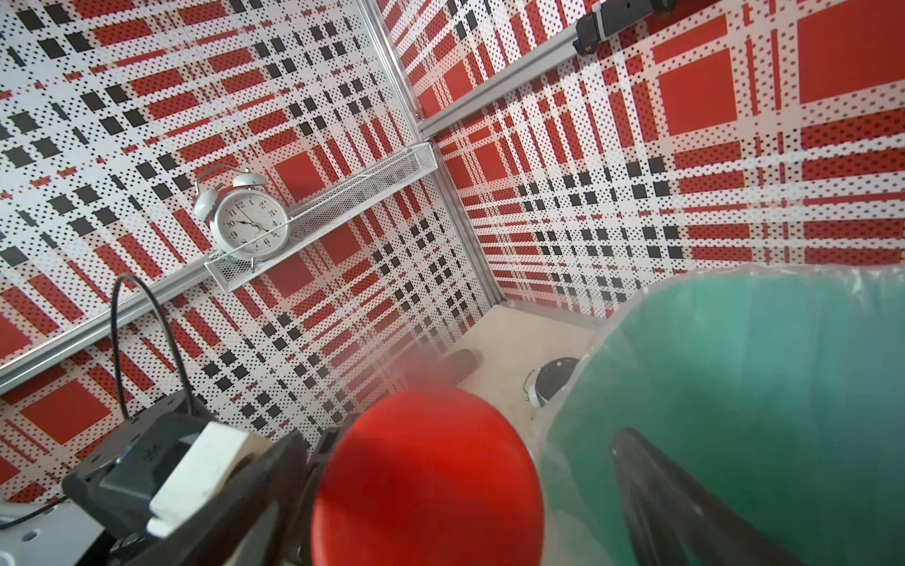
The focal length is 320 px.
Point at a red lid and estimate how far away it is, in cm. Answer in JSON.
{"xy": [429, 494], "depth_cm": 8.9}
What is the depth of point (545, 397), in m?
0.490
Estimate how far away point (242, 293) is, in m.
0.605
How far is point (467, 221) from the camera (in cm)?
83.4
